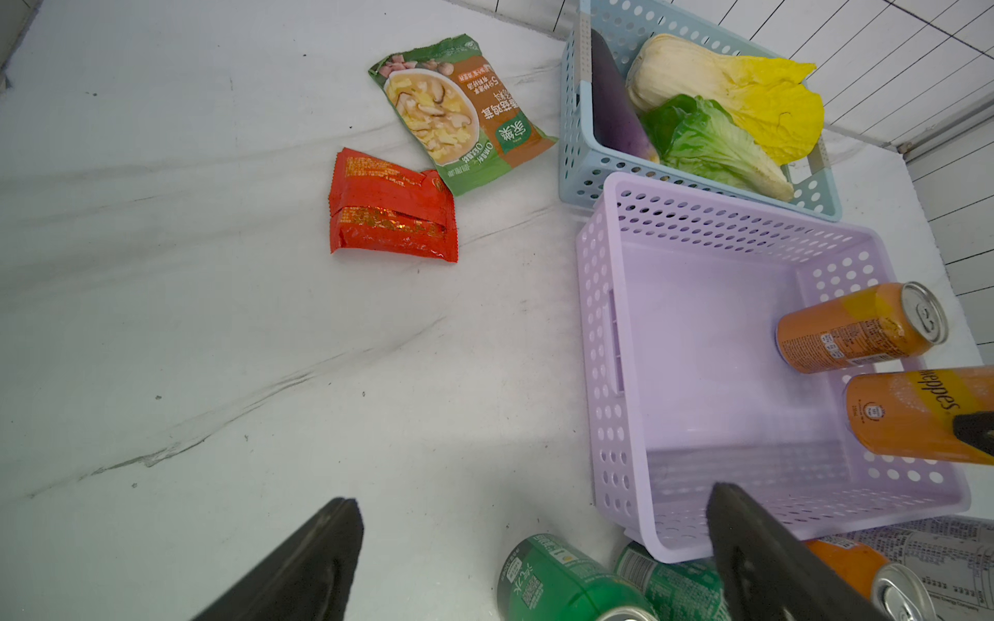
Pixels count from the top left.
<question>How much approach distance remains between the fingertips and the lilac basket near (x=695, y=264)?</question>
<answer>30.2 cm.</answer>
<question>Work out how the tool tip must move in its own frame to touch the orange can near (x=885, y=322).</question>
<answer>Right by 31.3 cm, down by 5.0 cm, forward by 19.3 cm.</answer>
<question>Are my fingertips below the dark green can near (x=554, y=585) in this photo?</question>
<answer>No.</answer>
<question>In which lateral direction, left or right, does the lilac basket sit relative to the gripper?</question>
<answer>Right.</answer>
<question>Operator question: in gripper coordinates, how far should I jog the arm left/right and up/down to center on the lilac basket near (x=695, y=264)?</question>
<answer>Right by 20.4 cm, down by 4.2 cm.</answer>
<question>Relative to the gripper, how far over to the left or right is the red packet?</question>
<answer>Left by 9.2 cm.</answer>
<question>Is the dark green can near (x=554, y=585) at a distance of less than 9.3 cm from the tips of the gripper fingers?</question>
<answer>No.</answer>
